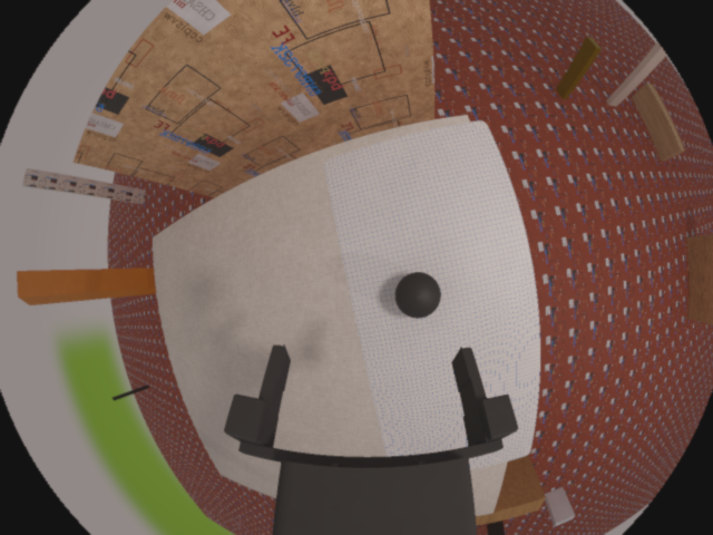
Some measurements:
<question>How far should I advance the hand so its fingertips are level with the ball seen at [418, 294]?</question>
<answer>14.5 centimetres</answer>
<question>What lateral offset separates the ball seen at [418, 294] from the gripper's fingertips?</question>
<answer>right 6.6 centimetres</answer>
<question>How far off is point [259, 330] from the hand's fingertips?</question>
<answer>39.3 centimetres</answer>
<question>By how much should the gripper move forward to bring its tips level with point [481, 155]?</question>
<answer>30.4 centimetres</answer>
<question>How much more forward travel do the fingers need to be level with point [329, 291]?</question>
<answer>22.4 centimetres</answer>
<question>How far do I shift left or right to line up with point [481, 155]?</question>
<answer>right 19.2 centimetres</answer>
